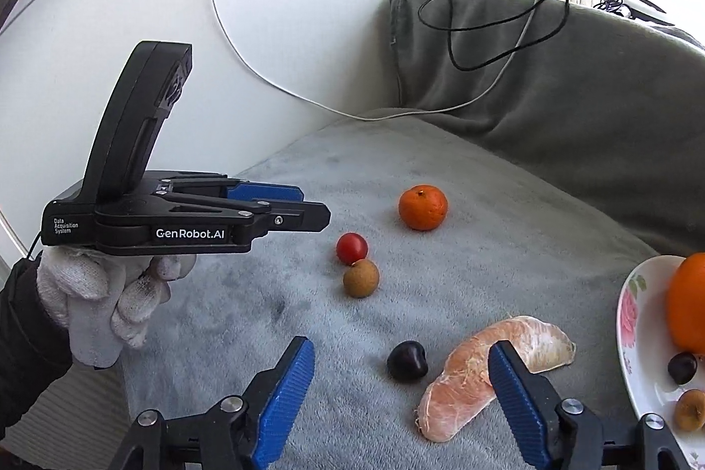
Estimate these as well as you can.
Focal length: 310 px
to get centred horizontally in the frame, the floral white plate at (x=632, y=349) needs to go left.
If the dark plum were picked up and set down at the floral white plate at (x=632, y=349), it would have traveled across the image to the right.
